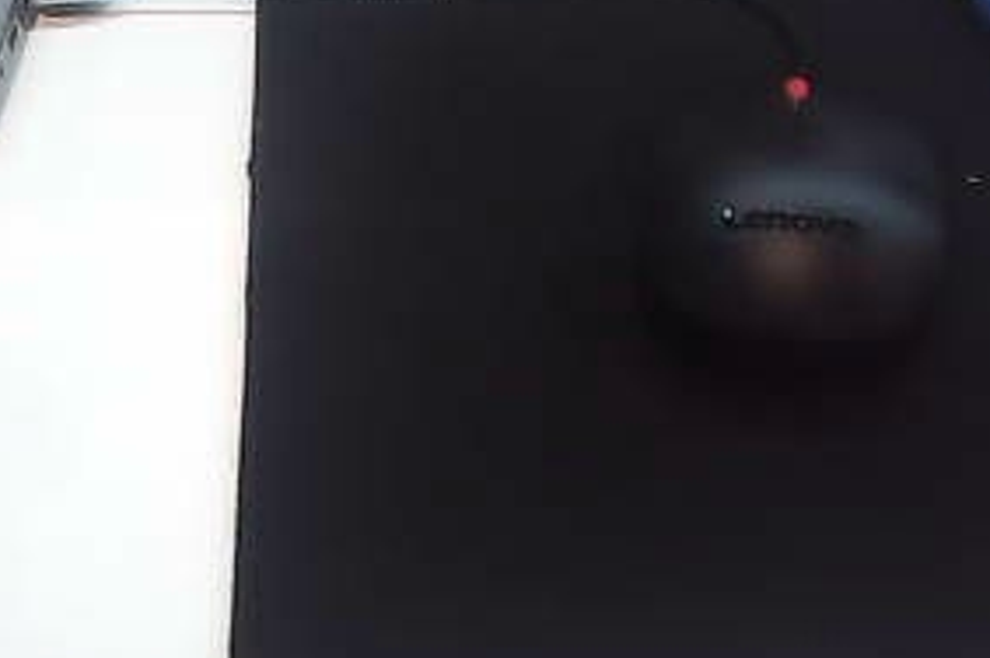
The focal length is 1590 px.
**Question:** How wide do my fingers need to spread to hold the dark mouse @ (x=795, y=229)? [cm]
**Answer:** Approximately 5.7 centimeters.

